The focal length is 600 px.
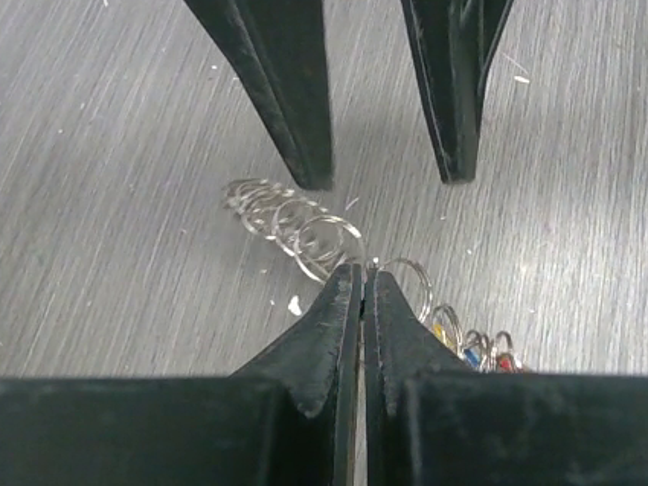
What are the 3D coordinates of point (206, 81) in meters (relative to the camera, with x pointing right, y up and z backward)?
(-0.075, 0.105, -0.387)

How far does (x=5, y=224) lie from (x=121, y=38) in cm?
14.5

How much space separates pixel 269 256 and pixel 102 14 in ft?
0.756

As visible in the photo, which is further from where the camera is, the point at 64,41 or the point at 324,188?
the point at 64,41

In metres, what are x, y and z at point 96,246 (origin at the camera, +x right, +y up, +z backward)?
(-0.133, -0.001, -0.363)

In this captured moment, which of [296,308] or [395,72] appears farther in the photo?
[395,72]

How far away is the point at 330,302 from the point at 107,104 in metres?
0.332

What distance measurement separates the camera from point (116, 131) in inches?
15.28

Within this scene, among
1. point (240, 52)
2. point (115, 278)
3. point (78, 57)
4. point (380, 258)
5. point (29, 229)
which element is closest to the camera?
point (240, 52)

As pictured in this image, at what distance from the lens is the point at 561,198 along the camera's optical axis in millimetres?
311

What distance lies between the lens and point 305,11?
15.5 cm

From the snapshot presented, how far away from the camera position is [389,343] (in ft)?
0.308

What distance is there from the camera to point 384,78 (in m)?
0.360

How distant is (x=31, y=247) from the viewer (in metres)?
0.372

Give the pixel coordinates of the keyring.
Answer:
(299, 223)

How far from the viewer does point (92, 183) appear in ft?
1.241

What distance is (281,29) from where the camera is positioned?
142mm

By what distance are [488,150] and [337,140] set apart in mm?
88
